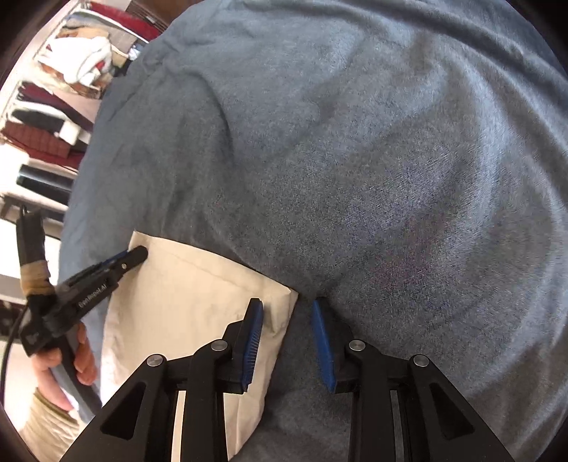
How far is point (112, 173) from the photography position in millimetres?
281

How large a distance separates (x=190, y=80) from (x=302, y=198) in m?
0.228

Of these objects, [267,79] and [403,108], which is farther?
[267,79]

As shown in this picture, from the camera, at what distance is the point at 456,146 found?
0.066m

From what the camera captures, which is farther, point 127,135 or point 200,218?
point 127,135

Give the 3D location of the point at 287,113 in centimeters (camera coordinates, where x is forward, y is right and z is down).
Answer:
(11.3, 0.0, -7.7)

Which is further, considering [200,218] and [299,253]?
[200,218]

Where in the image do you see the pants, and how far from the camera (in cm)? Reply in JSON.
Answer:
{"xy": [185, 302], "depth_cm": 12.8}

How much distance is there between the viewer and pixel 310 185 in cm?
9.8

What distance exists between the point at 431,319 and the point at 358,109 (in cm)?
10.2

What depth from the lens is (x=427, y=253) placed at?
0.070 m

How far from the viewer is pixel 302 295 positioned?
94mm

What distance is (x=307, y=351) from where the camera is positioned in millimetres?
87

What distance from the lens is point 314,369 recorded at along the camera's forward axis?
0.083m

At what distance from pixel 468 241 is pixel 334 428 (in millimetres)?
97

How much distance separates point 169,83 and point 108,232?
237 millimetres

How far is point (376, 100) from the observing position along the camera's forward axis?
88mm

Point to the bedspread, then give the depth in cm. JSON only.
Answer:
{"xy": [391, 178], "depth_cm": 8.0}

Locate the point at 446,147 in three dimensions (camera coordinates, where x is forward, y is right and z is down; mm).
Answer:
(69, 69, -42)
